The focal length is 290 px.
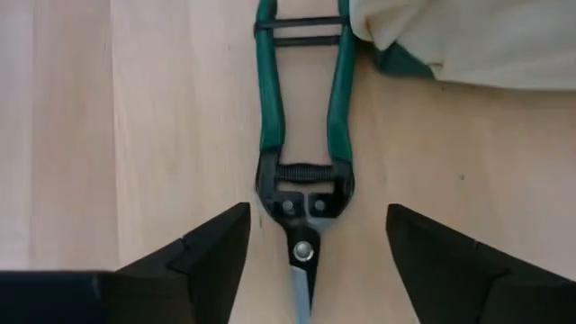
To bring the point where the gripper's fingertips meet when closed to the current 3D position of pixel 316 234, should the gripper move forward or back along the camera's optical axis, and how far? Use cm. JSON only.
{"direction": "forward", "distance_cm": 2.6}

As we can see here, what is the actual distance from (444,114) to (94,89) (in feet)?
0.626

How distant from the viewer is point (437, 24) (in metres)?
0.109

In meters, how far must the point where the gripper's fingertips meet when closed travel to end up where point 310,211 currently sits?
0.027

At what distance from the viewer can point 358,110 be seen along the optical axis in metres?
0.150

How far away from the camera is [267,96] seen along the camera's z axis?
0.144 m

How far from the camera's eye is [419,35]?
0.388 feet

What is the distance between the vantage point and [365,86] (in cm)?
15.2

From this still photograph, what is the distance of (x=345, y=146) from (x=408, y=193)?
0.039 m

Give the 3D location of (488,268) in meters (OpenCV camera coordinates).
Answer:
(0.042, 0.022, 0.061)

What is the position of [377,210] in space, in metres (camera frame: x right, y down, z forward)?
(0.042, 0.022, 0.141)

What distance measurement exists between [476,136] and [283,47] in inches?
4.32

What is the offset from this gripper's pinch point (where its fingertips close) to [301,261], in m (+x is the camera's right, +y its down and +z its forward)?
(-0.005, 0.025, 0.023)

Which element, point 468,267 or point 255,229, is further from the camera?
point 255,229

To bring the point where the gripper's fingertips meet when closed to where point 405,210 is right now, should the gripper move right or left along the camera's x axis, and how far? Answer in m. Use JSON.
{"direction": "right", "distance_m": 0.029}

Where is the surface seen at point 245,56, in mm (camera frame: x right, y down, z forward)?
(-25, -60, 161)

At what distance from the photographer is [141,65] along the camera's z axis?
16.4 cm

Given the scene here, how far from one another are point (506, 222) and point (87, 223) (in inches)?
8.20

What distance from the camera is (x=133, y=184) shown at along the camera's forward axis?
152 mm

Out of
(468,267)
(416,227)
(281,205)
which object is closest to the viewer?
(468,267)

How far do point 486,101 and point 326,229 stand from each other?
104 mm

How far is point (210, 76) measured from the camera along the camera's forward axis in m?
0.160

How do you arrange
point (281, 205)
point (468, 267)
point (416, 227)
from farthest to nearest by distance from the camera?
point (281, 205) > point (416, 227) > point (468, 267)

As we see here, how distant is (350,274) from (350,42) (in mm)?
113

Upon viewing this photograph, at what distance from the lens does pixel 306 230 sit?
0.135 meters

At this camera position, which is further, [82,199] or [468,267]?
[82,199]
